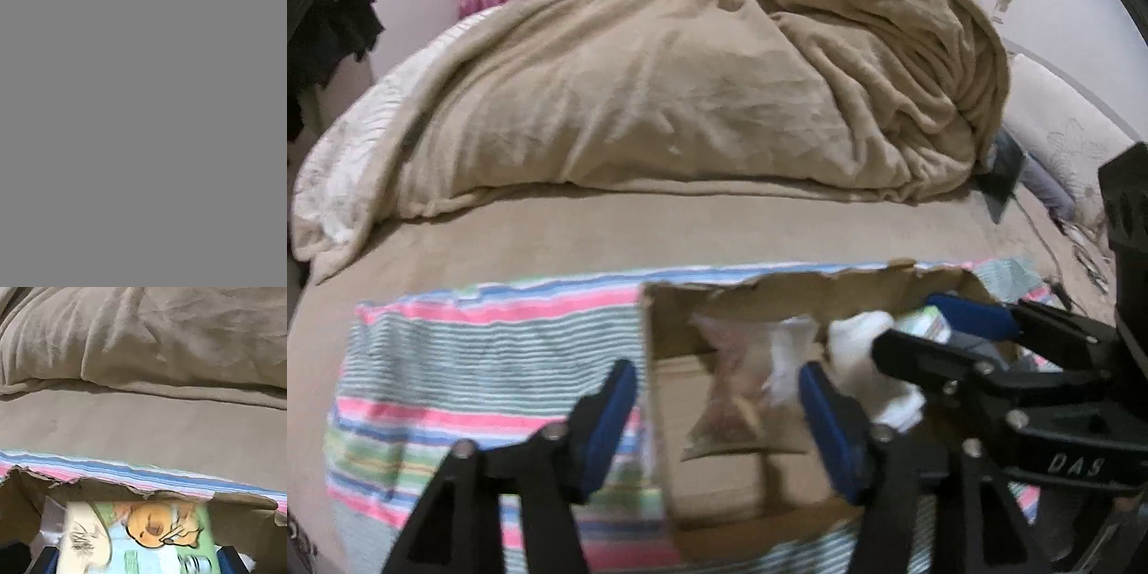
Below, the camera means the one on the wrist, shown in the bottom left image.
| longest extent of the cartoon bear at <151, 527> | 1.2 inches |
| the cartoon bear at <151, 527> distance to camera | 4.6 inches |
